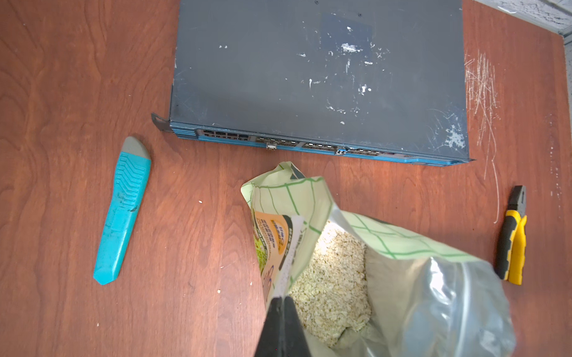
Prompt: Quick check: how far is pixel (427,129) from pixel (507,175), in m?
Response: approx 0.259 meters

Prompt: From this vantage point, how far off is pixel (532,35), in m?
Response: 0.493 meters, roughly.

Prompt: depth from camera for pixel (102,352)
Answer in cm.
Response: I'd say 22.9 centimeters.

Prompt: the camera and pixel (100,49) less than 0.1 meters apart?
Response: no

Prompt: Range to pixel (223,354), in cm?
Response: It's roughly 26.0 centimeters from the lens.

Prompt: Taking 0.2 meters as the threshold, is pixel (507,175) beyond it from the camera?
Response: yes

